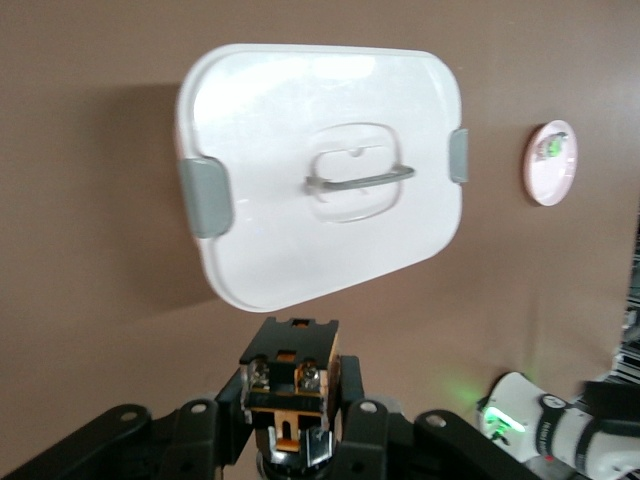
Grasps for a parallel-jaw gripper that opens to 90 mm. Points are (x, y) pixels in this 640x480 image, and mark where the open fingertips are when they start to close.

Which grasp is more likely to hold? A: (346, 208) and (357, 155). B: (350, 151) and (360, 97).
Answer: A

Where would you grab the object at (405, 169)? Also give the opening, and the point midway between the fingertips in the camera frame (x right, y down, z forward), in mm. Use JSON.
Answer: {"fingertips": [[371, 163], [374, 192]], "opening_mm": 29, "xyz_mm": [50, -67, 393]}

